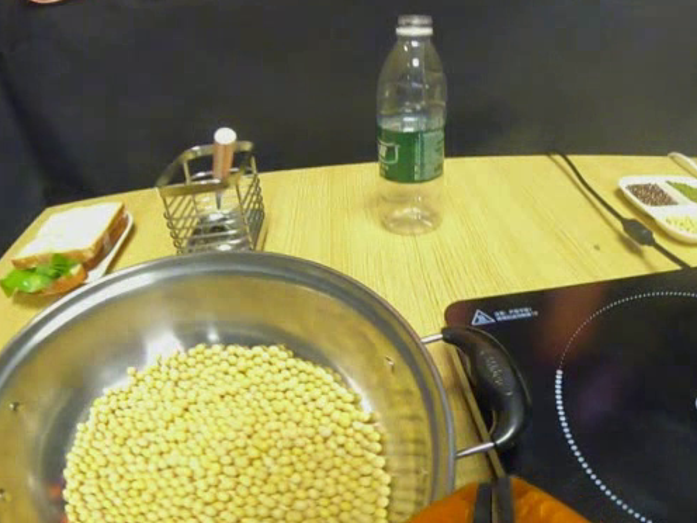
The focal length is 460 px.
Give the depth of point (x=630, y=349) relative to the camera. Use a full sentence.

Along the camera's viewing axis, point (x=630, y=349) is 7.6 in out.

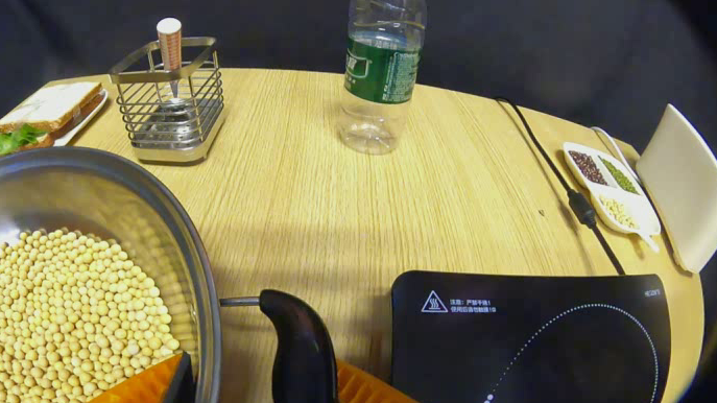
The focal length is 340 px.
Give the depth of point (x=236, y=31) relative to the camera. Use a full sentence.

Along the camera's viewing axis, point (x=236, y=31) is 20.0 in out.

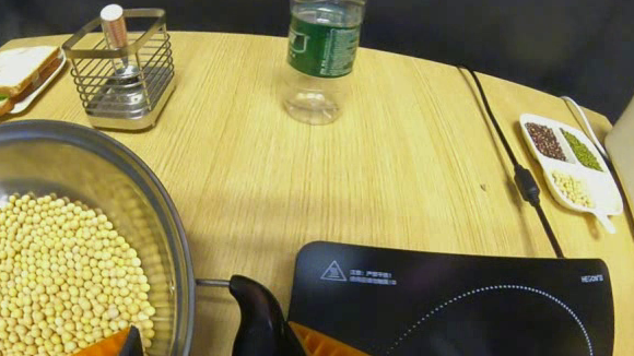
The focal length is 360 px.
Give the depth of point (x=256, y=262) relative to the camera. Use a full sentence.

Along the camera's viewing axis, point (x=256, y=262) is 9.1 in out.

